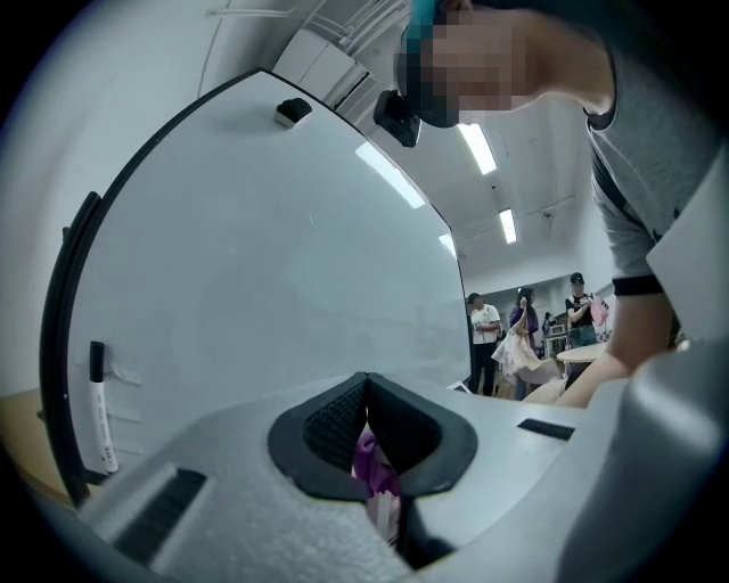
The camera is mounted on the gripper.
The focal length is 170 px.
### What's the 3D distance the spot at <221, 347> to the spot at <491, 231>?
Options: 1950 mm | 4745 mm | 7402 mm | 3041 mm
4745 mm

### Which one is less deep in the scene, the spot at <472, 211> or the spot at <221, 347>?
Options: the spot at <472, 211> | the spot at <221, 347>
the spot at <221, 347>

### what depth is the spot at <504, 310> at
Options: 3105 mm | 2216 mm | 4350 mm
4350 mm

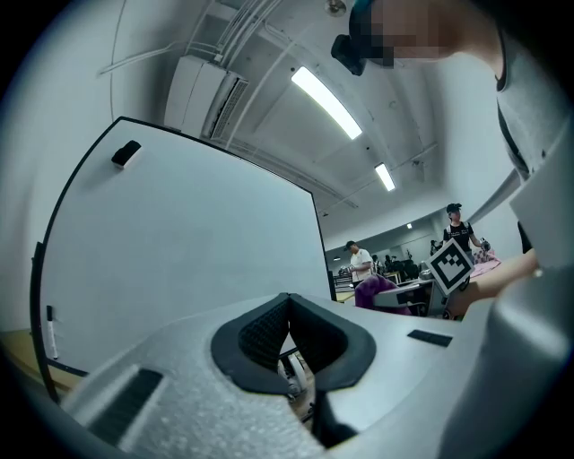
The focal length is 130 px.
### What's the 3D distance the spot at <301, 118> to the spot at <312, 152>?
Options: 373 mm | 774 mm
774 mm

### Which one is less deep in the scene, the spot at <282, 137> or the spot at <301, 118>?
Options: the spot at <282, 137> | the spot at <301, 118>
the spot at <301, 118>

### what depth is the spot at <312, 152> at
Options: 1519 mm | 2519 mm
2519 mm

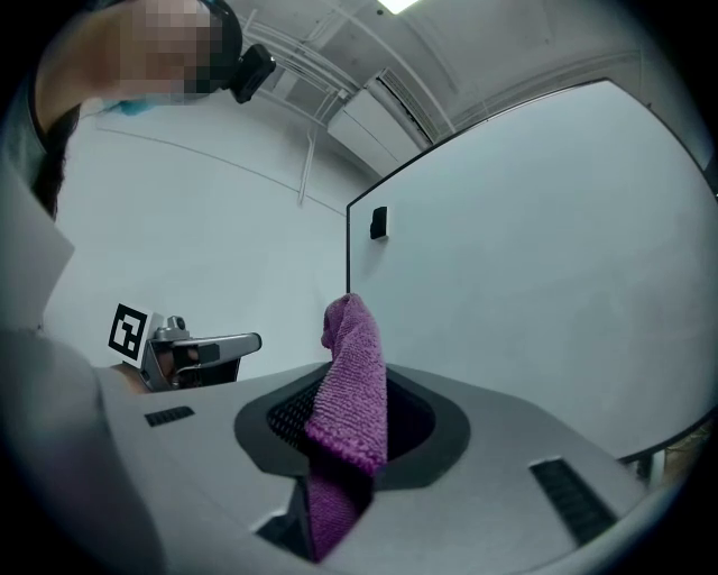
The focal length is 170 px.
### What's the 3D distance the spot at <272, 283> to the spot at <249, 338>?
Options: 717 mm | 2023 mm | 427 mm | 1204 mm
717 mm

### Which one is less deep in the scene, the spot at <283, 175> or the spot at <272, 283>?
Options: the spot at <272, 283> | the spot at <283, 175>
the spot at <272, 283>

### what depth is the spot at <357, 126> at
Options: 2303 mm | 4473 mm | 1185 mm
1185 mm

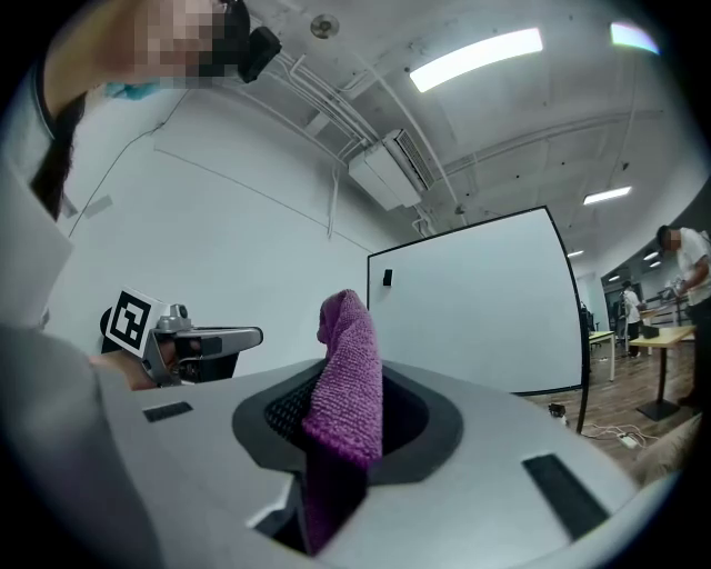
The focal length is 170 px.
### What's the 3D distance the spot at <234, 142> to the spot at <264, 357>?
Options: 465 mm | 893 mm | 3286 mm | 1713 mm
1713 mm

### Which one is less deep in the scene, the spot at <322, 217> or the spot at <264, 357>?
Options: the spot at <264, 357> | the spot at <322, 217>
the spot at <264, 357>

### what depth is the spot at <352, 127> at
Options: 510 mm | 1410 mm | 848 mm | 307 mm
1410 mm

